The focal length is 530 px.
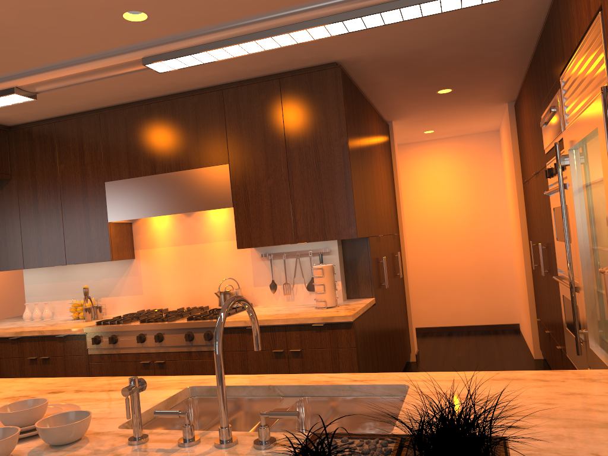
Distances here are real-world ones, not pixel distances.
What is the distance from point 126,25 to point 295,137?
1.33 meters

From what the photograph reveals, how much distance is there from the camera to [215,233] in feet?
13.7

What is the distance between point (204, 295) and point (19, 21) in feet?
7.66

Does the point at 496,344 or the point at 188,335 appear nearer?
the point at 188,335

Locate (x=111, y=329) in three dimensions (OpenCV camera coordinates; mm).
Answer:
(-1347, 712, 3681)

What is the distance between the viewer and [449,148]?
7.05m

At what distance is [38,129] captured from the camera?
434 centimetres

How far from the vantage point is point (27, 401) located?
1608mm

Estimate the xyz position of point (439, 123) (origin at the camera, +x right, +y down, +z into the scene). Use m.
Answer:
(1.56, -1.20, 6.04)

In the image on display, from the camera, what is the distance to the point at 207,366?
3.49 metres

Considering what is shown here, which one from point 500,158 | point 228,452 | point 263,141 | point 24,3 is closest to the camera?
point 228,452

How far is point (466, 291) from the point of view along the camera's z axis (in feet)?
22.9

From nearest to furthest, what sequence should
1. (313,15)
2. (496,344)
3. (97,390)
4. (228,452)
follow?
(313,15) < (228,452) < (97,390) < (496,344)

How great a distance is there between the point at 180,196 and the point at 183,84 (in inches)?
32.1

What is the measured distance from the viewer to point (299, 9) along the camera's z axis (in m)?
1.09

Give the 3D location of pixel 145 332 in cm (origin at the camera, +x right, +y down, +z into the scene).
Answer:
(-109, 72, 362)

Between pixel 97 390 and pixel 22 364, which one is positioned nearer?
pixel 97 390

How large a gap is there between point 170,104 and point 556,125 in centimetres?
265

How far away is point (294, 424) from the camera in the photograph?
1.64m

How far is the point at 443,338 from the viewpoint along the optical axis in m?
6.65

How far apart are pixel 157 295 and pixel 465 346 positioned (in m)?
3.65

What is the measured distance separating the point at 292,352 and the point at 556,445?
2.33 metres

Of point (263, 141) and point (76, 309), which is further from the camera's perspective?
point (76, 309)
